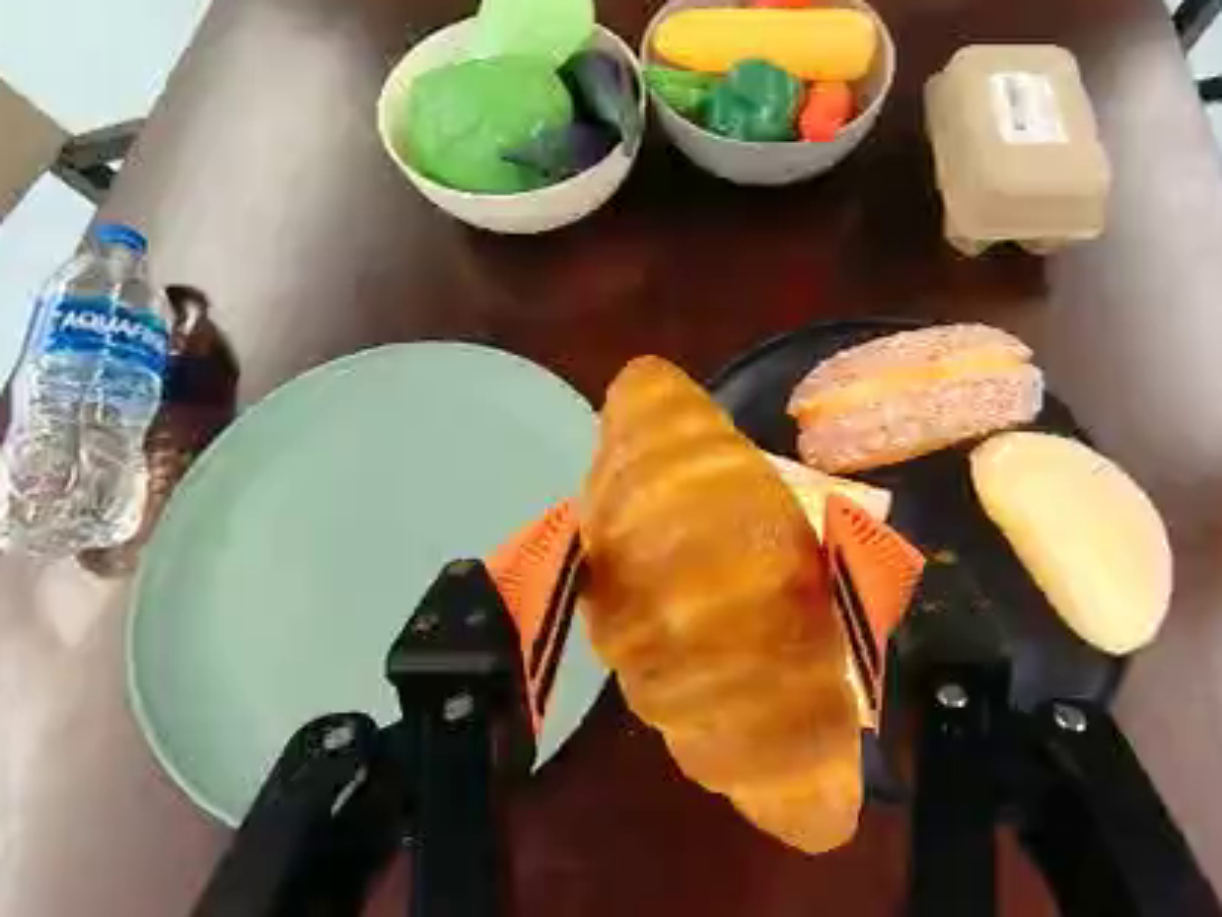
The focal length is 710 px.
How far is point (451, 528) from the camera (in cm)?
38.0
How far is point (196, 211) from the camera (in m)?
0.49
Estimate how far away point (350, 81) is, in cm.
54.1
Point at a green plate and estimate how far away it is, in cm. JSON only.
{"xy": [380, 468], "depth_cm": 39.4}
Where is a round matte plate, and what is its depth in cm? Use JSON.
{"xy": [960, 528], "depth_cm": 38.0}
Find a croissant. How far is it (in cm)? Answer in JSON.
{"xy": [708, 601], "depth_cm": 17.2}
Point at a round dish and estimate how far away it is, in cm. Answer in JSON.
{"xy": [755, 164], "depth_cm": 44.6}
